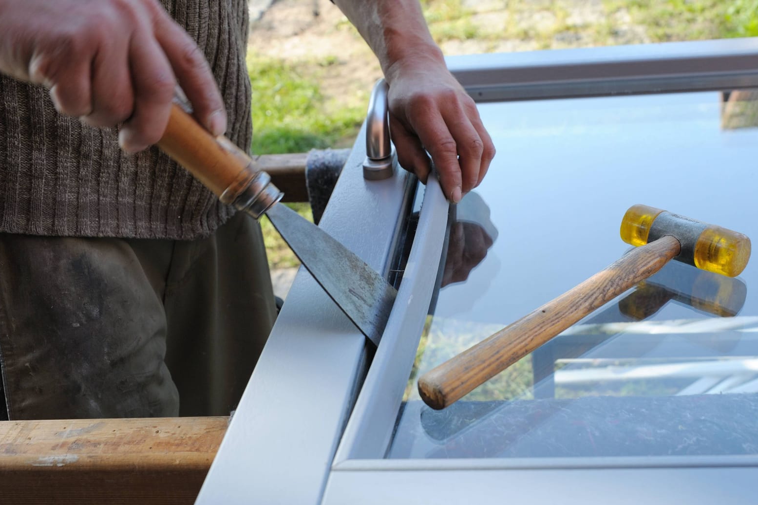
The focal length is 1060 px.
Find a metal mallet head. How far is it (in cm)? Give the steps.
Location: (690, 238)
Opposite edges: (624, 217), (748, 258)
Size in the image = sqrt((748 - 624)**2 + (258 - 217)**2) = 131 px
Actual size ~ 9.6 cm
Distance from the camera = focal length * actual size / size in the image = 1060 * 9.6 / 131 = 77.7 cm
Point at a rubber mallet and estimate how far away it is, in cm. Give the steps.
Location: (591, 295)
Opposite edges: (420, 393), (731, 230)
Size in the image = sqrt((731 - 420)**2 + (393 - 230)**2) = 351 px
Actual size ~ 24.5 cm
Distance from the camera = focal length * actual size / size in the image = 1060 * 24.5 / 351 = 74.0 cm
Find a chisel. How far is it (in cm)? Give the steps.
Location: (290, 226)
Opposite edges: (170, 119), (387, 315)
Size in the image = sqrt((387 - 170)**2 + (315 - 119)**2) = 292 px
Actual size ~ 18.2 cm
Distance from the camera = focal length * actual size / size in the image = 1060 * 18.2 / 292 = 66.1 cm
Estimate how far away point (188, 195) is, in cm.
92.3
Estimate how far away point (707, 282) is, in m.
0.77
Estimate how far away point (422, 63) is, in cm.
90.3
